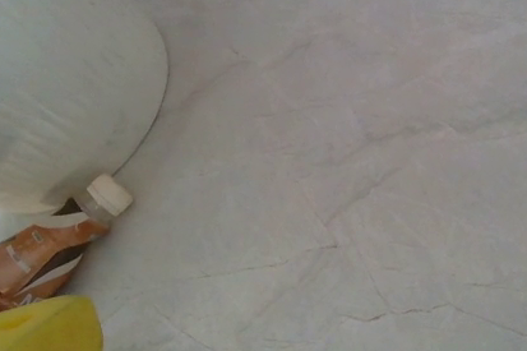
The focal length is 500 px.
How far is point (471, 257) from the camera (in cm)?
31.2
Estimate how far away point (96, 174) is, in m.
0.403
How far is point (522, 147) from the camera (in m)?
0.333
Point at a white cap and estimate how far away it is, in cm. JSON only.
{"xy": [111, 195], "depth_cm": 38.0}
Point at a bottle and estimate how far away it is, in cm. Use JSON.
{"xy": [29, 266], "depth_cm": 34.9}
